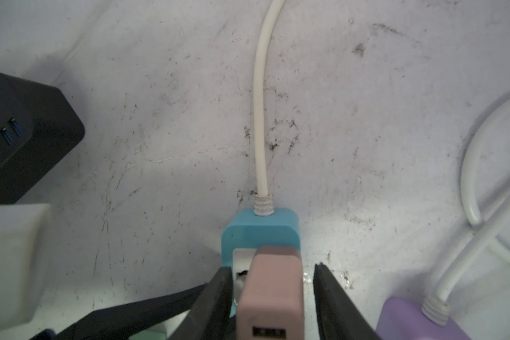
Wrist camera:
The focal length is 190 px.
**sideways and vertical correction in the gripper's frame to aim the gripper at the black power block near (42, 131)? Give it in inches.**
Go 6in to the left and 2in up.

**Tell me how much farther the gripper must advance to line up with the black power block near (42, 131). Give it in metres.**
About 0.07m along the axis.

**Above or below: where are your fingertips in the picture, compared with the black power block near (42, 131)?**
The fingertips appear below the black power block near (42, 131) in the picture.

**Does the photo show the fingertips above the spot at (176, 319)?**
Yes.

